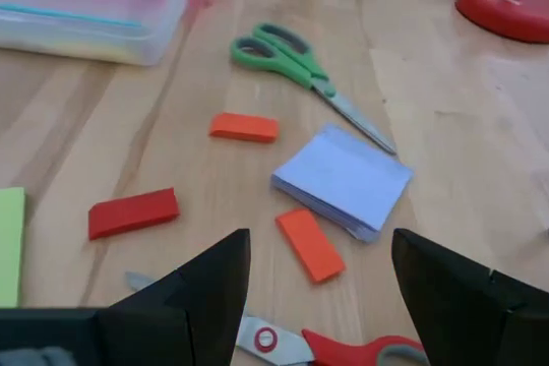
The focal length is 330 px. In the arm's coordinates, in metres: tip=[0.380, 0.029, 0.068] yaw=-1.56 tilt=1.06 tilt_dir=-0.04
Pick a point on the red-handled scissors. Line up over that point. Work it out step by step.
Red-handled scissors: at (312, 344)
Going straight down, the gripper lands at: (293, 319)
Offset right in the picture: about 0.009 m
Offset up in the picture: about -0.013 m
Picture right, in the arm's axes = (cos(yaw), sin(yaw)) = (cos(-1.56), sin(-1.56)) = (0.011, -1.000)
Picture up, in the arm's axes = (-sin(yaw), cos(yaw)) = (1.000, 0.011)
Move = offset right * picture right + offset up * picture up = 0.009 * (0.011, -1.000) + (-0.013) * (1.000, 0.011) = (-0.013, -0.009) m
New position = tip + move = (0.380, 0.029) + (-0.013, -0.009) = (0.367, 0.020) m
Distance to move = sqrt((-0.013)^2 + (-0.009)^2) = 0.016 m
Lined up to begin with (within 0.02 m)? 0.016 < 0.02, so yes
